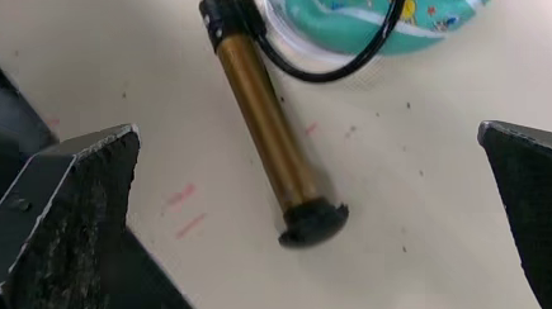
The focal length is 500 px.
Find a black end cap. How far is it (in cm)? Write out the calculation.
Location: (315, 222)
Edge pixels: (282, 233), (348, 211)
Span in the image = √((348 − 282)² + (233 − 211)²) = 70 px
Actual span ≈ 4.2 cm
Depth = focal length × actual span / span in the image = 500 × 4.2 / 70 = 30.0 cm
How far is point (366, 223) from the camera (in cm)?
31.7
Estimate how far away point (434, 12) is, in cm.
28.0
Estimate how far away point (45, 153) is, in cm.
7.6
